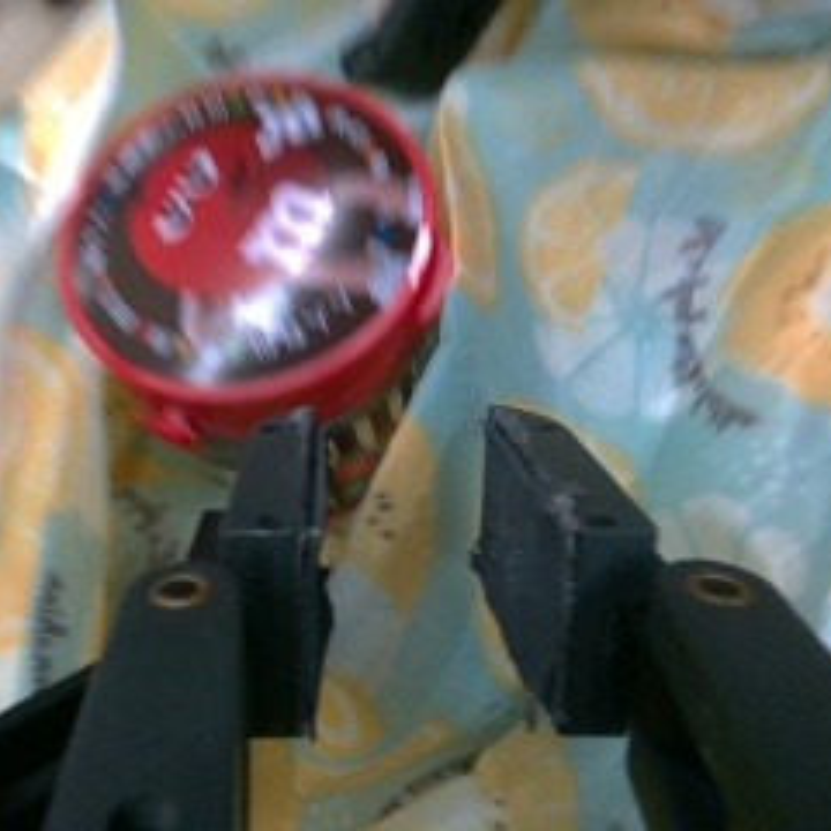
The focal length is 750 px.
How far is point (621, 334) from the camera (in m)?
0.148
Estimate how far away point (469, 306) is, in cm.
13.8
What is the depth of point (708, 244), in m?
0.148
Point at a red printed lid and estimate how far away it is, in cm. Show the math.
Position in the image: (254, 264)
Edges: (62, 293), (435, 216)
Span in the image = sqrt((435 - 62)^2 + (293 - 216)^2) = 381 px
True span: about 6.1 cm
Distance from the camera = focal length * true span / span in the image = 750 * 6.1 / 381 = 12.0 cm
